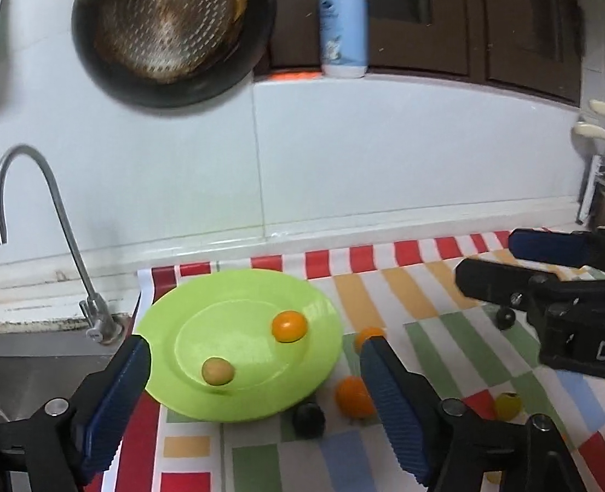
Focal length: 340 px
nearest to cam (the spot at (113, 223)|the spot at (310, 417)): The spot at (310, 417).
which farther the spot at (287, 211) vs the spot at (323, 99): The spot at (287, 211).
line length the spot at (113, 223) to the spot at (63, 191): 8.3 cm.
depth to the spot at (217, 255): 42.9 cm.
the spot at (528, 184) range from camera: 52.0 cm.
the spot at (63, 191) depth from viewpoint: 34.9 cm.
